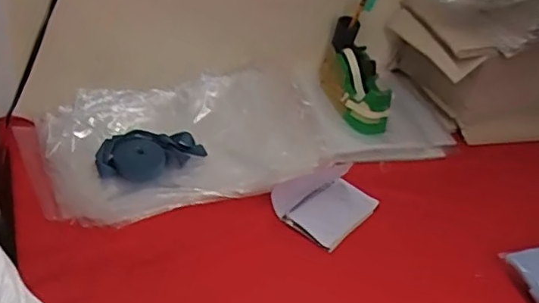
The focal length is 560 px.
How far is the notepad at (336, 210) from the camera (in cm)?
82.2
